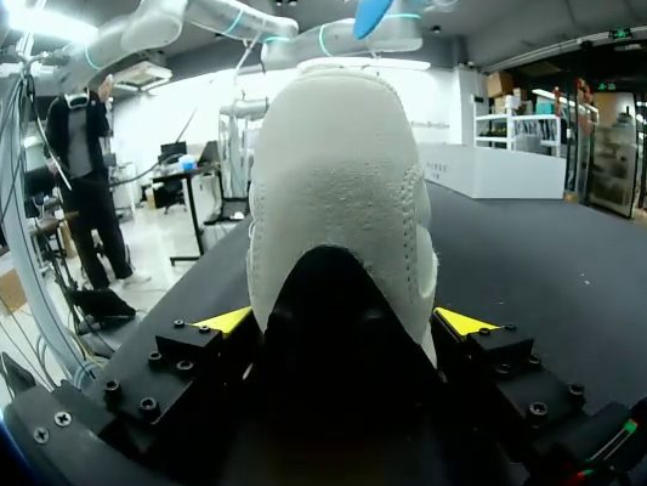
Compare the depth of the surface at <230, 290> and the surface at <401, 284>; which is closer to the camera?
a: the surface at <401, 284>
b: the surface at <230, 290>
a
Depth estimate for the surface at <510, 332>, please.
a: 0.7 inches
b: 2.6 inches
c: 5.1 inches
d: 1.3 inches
b
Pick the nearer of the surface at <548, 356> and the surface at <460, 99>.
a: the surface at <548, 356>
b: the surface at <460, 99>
a
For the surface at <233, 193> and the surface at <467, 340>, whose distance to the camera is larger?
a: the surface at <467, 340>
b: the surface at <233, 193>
b
